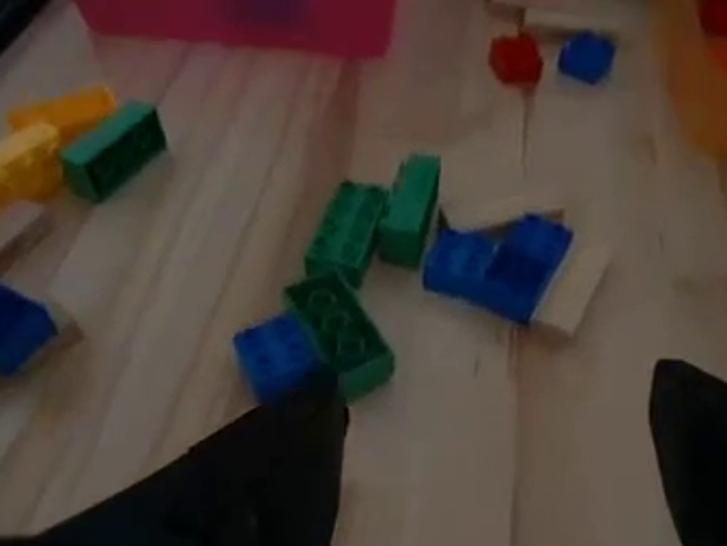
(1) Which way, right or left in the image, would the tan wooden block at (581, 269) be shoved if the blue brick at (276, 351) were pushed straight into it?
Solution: Right
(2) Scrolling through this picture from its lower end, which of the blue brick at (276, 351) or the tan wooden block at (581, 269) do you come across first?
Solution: The blue brick
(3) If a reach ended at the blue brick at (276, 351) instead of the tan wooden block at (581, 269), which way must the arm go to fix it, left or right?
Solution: Right
